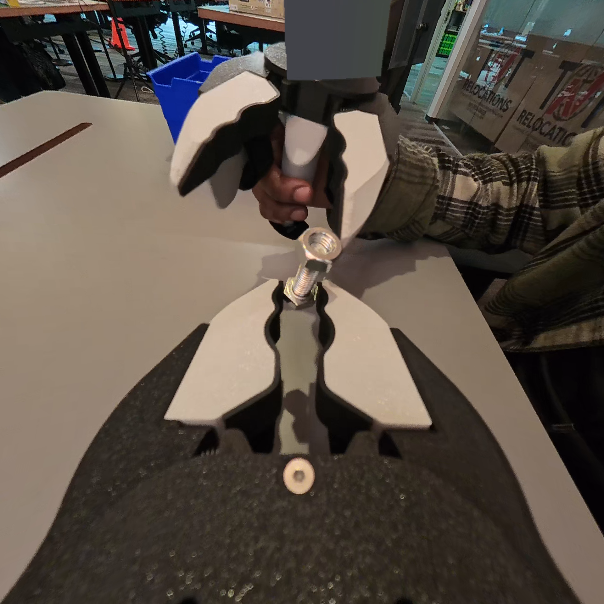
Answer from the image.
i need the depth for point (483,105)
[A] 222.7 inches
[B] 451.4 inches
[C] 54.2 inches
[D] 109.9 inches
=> D
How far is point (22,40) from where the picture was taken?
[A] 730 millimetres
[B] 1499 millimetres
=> B
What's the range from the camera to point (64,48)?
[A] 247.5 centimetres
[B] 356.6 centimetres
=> B
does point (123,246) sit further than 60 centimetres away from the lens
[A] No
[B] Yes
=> A
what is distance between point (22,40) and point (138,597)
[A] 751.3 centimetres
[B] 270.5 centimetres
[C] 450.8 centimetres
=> B
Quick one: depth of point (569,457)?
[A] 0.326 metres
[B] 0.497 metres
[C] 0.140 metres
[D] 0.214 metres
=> D
